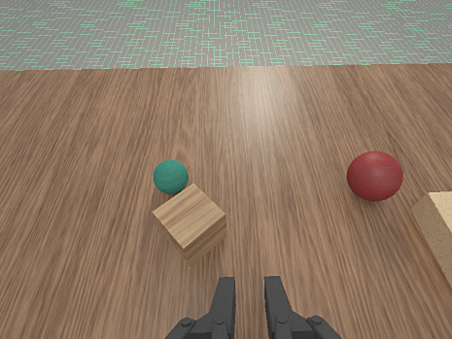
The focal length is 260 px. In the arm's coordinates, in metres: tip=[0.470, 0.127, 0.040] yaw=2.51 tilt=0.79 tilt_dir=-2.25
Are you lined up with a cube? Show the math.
Cube: at (191, 223)
Where the gripper would land if lowered vertically: (244, 317)
Offset right in the picture: about -0.047 m
Offset up in the picture: about 0.068 m
Picture right, in the arm's axes = (cos(yaw), sin(yaw)) = (cos(2.51), sin(2.51)) = (-0.807, 0.590)
Picture up, in the arm's axes = (-sin(yaw), cos(yaw)) = (-0.590, -0.807)
Move = offset right * picture right + offset up * picture up = -0.047 * (-0.807, 0.590) + 0.068 * (-0.590, -0.807) = (-0.002, -0.083) m
Target = tip + move = (0.470, 0.127) + (-0.002, -0.083) = (0.468, 0.044) m
Length of the move = sqrt((-0.002)^2 + (-0.083)^2) = 0.083 m
Lined up (within 0.02 m)? 0.083 >= 0.02, so no
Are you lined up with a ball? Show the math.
Ball: at (170, 177)
Where the gripper would land if lowered vertically: (244, 317)
Offset right in the picture: about -0.078 m
Offset up in the picture: about 0.131 m
Picture right, in the arm's axes = (cos(yaw), sin(yaw)) = (cos(2.51), sin(2.51)) = (-0.807, 0.590)
Picture up, in the arm's axes = (-sin(yaw), cos(yaw)) = (-0.590, -0.807)
Move = offset right * picture right + offset up * picture up = -0.078 * (-0.807, 0.590) + 0.131 * (-0.590, -0.807) = (-0.014, -0.152) m
Target = tip + move = (0.470, 0.127) + (-0.014, -0.152) = (0.456, -0.025) m
Length of the move = sqrt((-0.014)^2 + (-0.152)^2) = 0.153 m
Lined up (within 0.02 m)? 0.153 >= 0.02, so no
